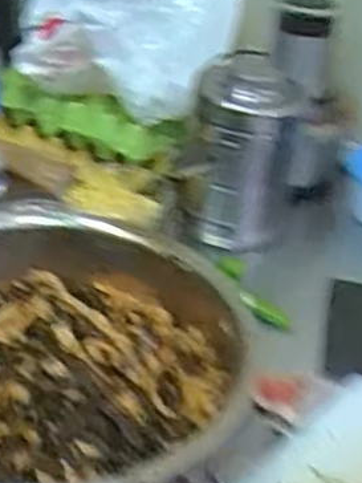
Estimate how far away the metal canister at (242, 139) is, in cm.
101.9
